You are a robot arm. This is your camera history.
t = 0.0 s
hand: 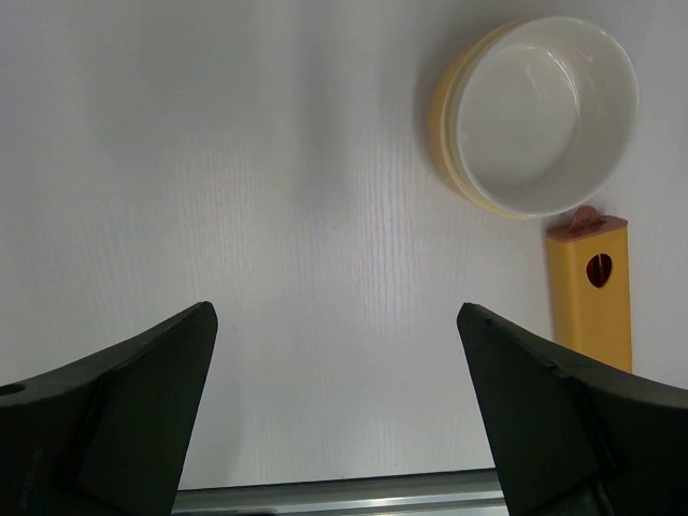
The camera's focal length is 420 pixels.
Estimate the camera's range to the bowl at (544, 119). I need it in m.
0.291 m

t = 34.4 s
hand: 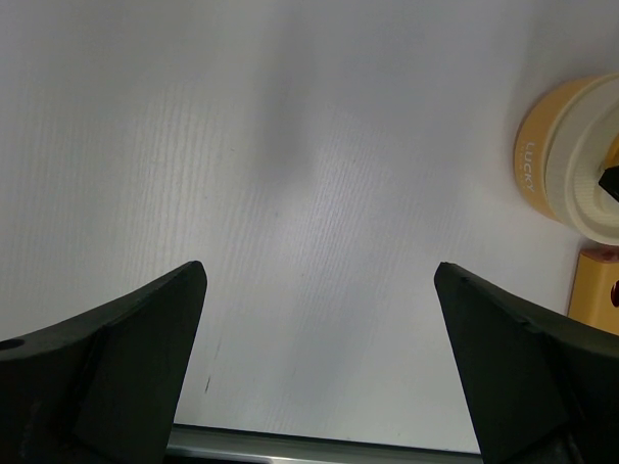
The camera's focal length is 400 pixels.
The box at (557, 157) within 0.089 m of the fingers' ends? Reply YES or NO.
NO

